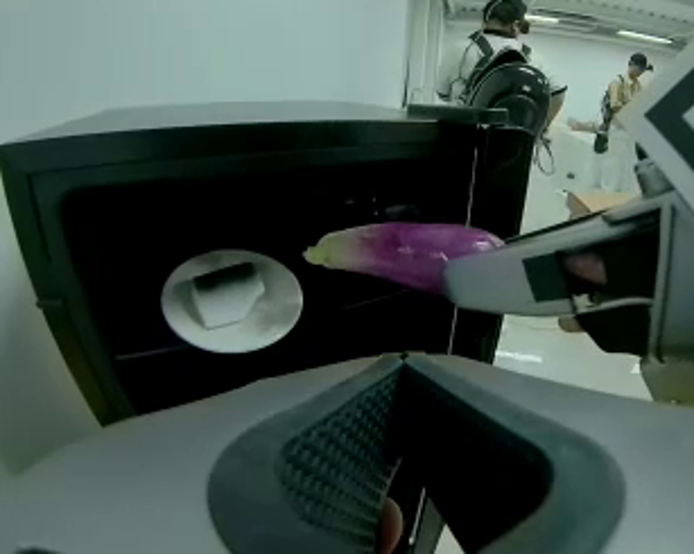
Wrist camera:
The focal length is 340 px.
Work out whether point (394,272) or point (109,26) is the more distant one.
point (109,26)

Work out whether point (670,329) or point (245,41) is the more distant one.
point (245,41)

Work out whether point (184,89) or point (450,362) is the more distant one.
point (184,89)

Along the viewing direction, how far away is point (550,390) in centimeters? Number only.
7.8

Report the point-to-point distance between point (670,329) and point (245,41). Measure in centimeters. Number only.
112.9

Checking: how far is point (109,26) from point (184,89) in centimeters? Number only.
24.7

